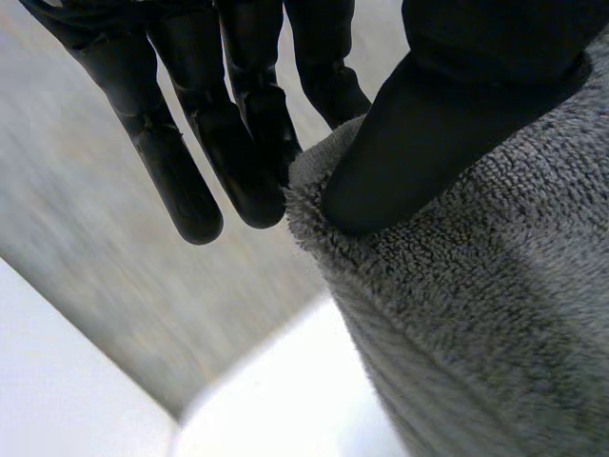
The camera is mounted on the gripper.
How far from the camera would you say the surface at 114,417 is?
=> Its depth is about 48.8 centimeters.
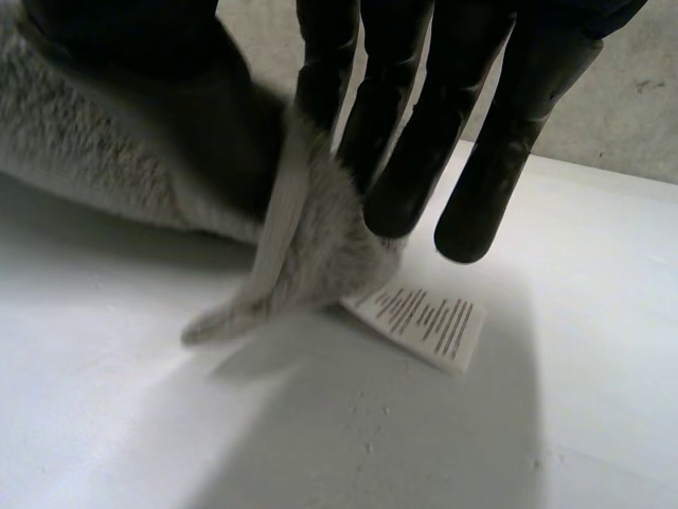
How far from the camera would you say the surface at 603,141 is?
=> Its depth is about 53.9 centimeters.
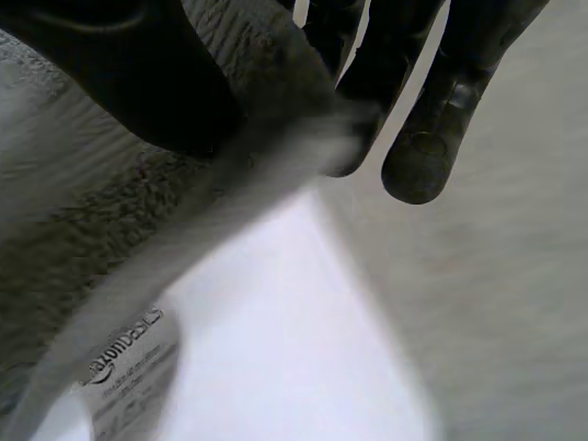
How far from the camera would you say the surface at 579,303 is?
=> Its depth is about 53.3 centimeters.
